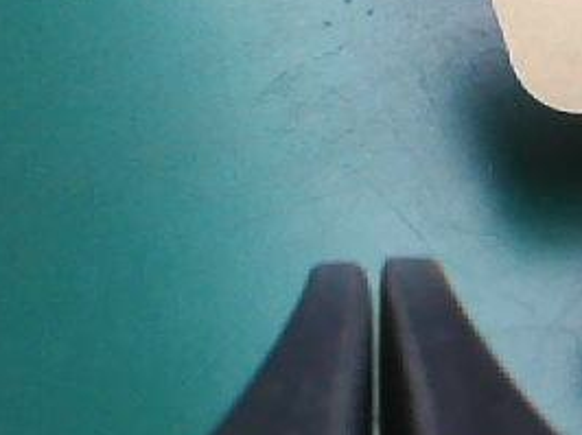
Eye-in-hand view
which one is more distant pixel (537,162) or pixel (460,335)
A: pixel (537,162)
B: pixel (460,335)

A

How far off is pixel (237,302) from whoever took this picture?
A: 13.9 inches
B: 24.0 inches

A

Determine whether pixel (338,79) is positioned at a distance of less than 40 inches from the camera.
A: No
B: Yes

B

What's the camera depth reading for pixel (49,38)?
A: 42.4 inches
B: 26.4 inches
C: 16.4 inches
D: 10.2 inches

C

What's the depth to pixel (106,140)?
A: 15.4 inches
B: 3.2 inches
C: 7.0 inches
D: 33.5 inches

A

